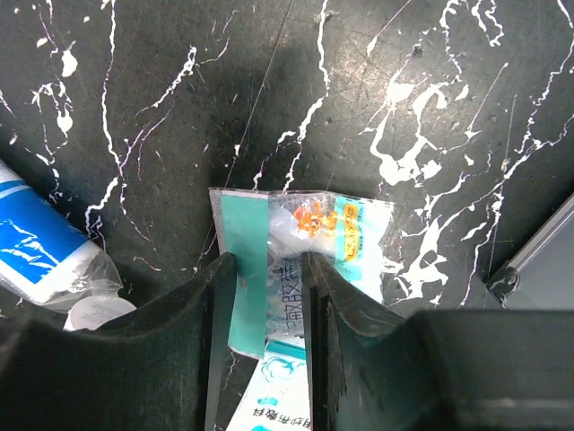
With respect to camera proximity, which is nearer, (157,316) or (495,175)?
(157,316)

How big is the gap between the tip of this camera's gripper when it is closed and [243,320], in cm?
3.0

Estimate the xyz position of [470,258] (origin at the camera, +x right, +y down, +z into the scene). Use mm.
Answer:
(82, 18, 158)

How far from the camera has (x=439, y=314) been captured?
34 mm

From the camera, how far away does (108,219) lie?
153 millimetres

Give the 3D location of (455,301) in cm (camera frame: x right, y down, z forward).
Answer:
(8.0, 3.9, 16.6)

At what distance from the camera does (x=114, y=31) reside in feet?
0.415

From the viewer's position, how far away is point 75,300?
14.3 centimetres

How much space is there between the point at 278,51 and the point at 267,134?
3.0cm

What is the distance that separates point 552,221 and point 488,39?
0.078m

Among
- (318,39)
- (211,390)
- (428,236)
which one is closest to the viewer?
(211,390)

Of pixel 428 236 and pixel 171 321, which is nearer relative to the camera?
pixel 171 321

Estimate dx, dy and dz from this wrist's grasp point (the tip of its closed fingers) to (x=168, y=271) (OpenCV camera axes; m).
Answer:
(-0.047, 0.008, 0.013)

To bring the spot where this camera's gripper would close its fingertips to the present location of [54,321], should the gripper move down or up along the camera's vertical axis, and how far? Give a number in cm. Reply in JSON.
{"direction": "down", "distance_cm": 3.4}

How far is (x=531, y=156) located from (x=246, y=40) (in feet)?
0.397

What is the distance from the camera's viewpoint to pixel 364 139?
5.49 inches

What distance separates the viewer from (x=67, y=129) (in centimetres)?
13.9

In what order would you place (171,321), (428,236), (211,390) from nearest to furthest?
(171,321), (211,390), (428,236)

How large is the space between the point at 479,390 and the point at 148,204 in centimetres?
14.4

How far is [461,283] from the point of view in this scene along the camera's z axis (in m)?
0.163

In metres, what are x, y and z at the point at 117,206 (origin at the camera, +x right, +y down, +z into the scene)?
(-0.073, -0.006, 0.151)

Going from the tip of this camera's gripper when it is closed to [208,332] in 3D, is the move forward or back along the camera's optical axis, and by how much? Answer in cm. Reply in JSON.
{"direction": "back", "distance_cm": 5.5}

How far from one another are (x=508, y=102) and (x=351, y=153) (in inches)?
2.47

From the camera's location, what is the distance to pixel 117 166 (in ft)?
0.475

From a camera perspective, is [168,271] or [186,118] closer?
[186,118]

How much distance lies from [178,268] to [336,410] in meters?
0.107

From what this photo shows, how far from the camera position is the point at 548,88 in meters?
0.132
